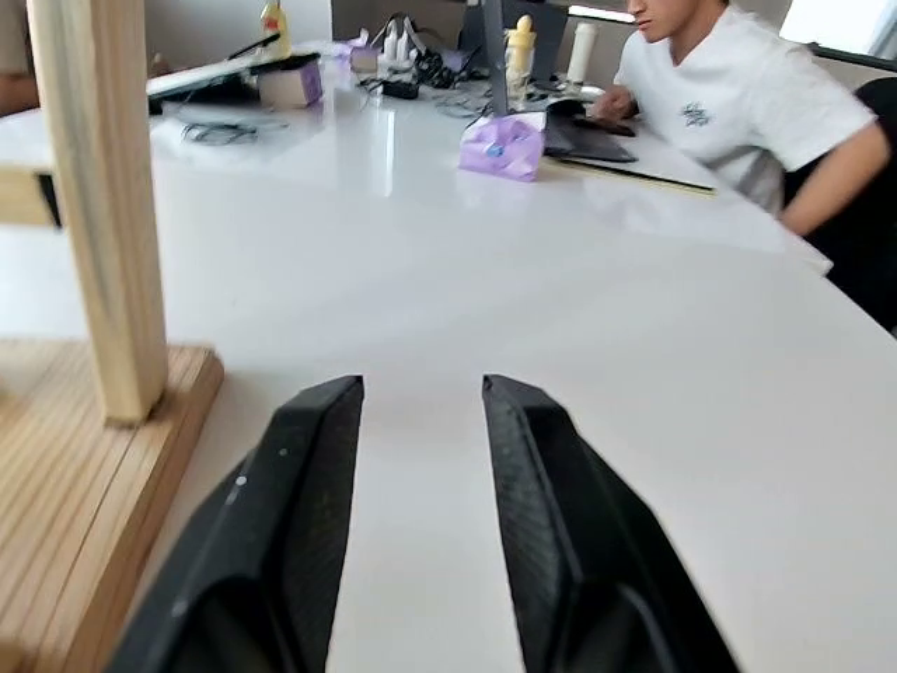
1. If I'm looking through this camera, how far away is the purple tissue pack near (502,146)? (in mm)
Close to 607 mm.
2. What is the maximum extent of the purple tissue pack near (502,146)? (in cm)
It's 11.7 cm long.
